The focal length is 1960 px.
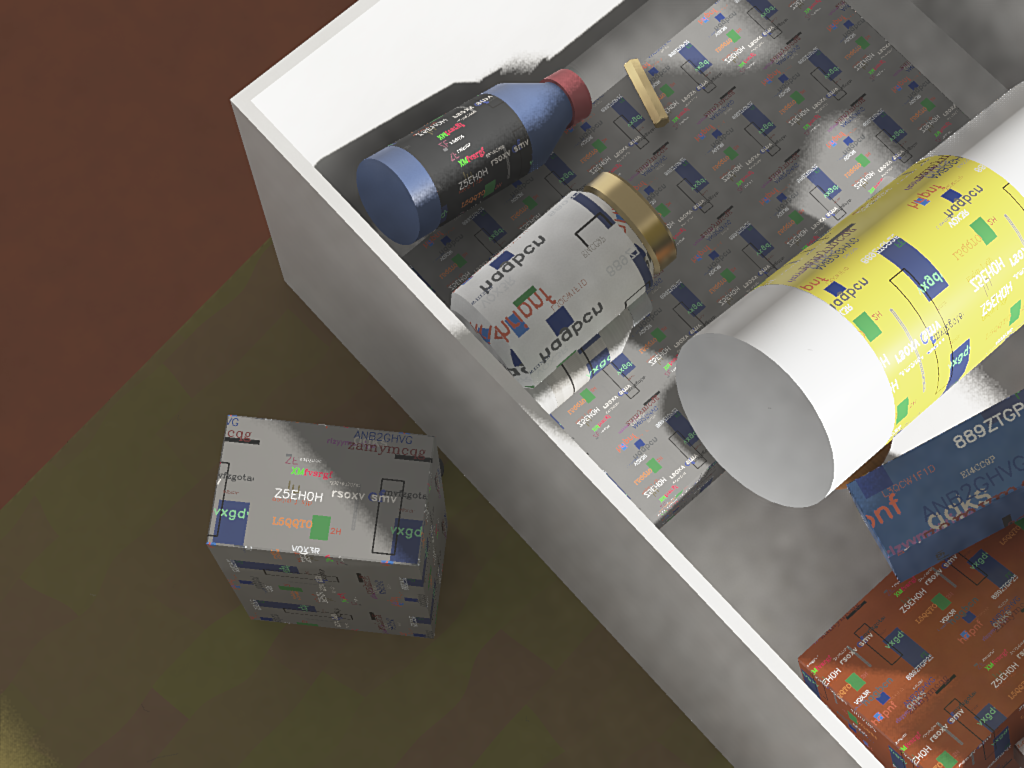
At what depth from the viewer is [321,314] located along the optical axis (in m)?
1.097

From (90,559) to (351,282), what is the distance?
22.8cm

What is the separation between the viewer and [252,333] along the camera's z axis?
1.108 m

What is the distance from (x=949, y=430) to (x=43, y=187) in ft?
4.511

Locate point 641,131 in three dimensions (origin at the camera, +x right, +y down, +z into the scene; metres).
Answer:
(0.071, -0.139, 1.081)

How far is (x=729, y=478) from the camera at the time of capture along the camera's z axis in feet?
3.528

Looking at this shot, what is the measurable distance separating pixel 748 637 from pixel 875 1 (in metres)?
0.497

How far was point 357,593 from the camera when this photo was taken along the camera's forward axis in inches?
38.05

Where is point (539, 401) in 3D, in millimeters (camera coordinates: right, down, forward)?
(14, 9, 993)

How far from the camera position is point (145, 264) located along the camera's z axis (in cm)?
209.1

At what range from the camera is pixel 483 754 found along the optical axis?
1029 mm

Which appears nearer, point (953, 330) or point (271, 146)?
point (953, 330)

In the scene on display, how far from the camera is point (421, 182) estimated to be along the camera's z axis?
99.2 cm

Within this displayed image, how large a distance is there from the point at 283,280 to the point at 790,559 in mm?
325

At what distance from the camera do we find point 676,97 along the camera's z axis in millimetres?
1088

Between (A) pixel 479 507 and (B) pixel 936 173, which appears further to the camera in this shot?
(A) pixel 479 507
